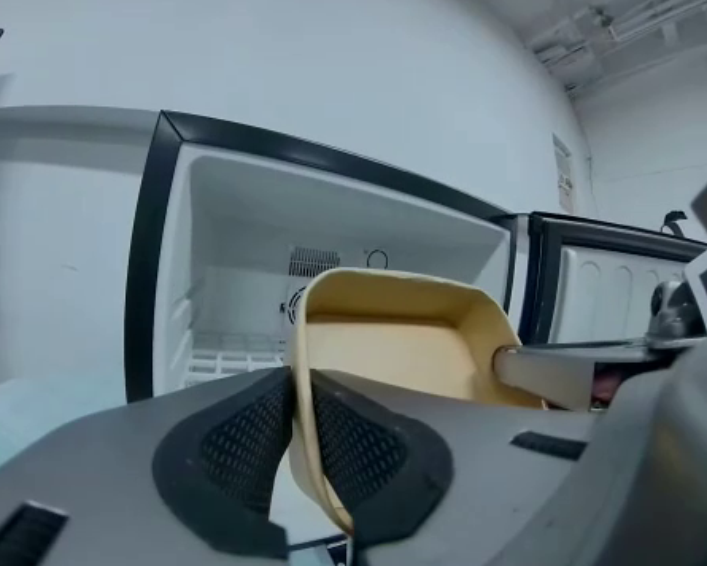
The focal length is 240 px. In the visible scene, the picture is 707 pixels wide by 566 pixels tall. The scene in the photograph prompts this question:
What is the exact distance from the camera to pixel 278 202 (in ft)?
0.729

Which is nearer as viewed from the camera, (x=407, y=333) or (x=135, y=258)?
(x=135, y=258)

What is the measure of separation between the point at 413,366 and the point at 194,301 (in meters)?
0.233

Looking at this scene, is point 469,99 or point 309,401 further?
point 469,99

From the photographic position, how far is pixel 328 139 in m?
0.640

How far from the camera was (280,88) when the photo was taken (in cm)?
54.5

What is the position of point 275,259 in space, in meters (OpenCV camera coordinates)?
(-0.122, -0.035, 0.362)

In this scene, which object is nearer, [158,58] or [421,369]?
[421,369]

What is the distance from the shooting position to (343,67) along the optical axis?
62.2cm

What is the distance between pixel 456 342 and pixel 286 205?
7.98 inches

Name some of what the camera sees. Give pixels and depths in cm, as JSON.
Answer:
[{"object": "container", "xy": [407, 342], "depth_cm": 17.3}]

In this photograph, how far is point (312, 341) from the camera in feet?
0.478

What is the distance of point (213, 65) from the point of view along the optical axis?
17.38 inches

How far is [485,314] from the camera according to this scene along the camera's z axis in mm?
183

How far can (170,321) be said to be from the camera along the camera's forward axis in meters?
0.139

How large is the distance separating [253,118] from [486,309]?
27.53 inches

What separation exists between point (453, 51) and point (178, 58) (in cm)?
121.6

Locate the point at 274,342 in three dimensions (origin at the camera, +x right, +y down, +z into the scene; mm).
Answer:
(-123, 98, 367)
